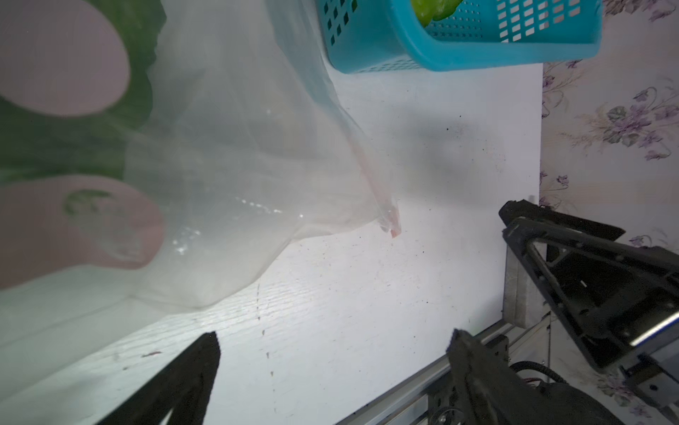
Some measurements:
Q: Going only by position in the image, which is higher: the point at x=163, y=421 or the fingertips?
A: In the image, the fingertips appear higher than the point at x=163, y=421.
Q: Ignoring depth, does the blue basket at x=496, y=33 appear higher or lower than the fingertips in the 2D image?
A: The blue basket at x=496, y=33 is higher in the 2D image.
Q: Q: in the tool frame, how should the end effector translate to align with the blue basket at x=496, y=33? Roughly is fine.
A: Translate 23 centimeters to the right and 14 centimeters up.
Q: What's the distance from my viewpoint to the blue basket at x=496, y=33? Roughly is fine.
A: Estimated at 33 centimeters.
